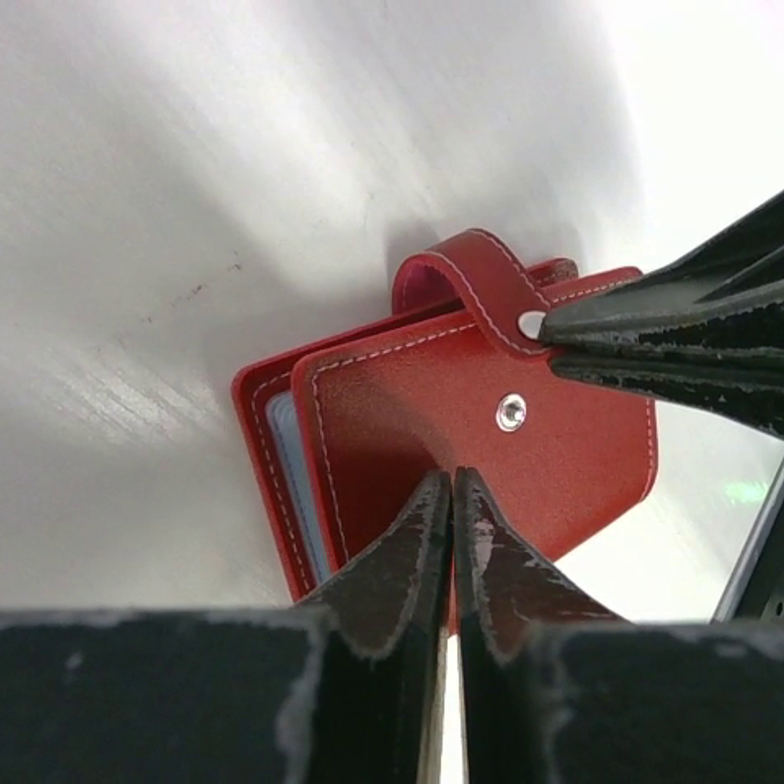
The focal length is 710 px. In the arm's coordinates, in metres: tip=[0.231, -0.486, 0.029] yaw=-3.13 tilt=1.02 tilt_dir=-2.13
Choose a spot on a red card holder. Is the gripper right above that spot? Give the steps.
Red card holder: at (410, 387)
Going straight down, the gripper lands at: (390, 468)
Gap right in the picture: about -0.009 m, ignoring height (the point only appears right of the landing spot because of the viewpoint)
Gap up in the picture: about 0.020 m
Picture right, in the arm's axes = (cos(yaw), sin(yaw)) = (cos(-3.13), sin(-3.13)) = (-1.000, -0.012)
Picture up, in the arm's axes = (-sin(yaw), cos(yaw)) = (0.012, -1.000)
Move = gap right * picture right + gap up * picture up = -0.009 * (-1.000, -0.012) + 0.020 * (0.012, -1.000) = (0.009, -0.020) m
Goal = tip + move = (0.231, -0.486) + (0.009, -0.020) = (0.240, -0.506) m
Distance to move = sqrt(0.009^2 + (-0.020)^2) = 0.022 m
Lined up (within 0.02 m)? 0.022 >= 0.02, so no
